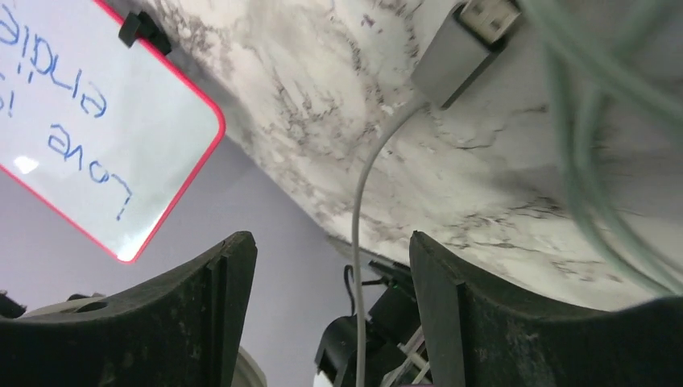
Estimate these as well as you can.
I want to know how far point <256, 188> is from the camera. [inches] 26.6
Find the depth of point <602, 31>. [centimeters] 7.5
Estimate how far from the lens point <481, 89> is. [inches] 4.5
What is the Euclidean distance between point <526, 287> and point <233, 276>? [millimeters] 177
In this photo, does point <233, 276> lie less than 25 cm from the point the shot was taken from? yes
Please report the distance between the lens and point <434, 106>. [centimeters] 13.8
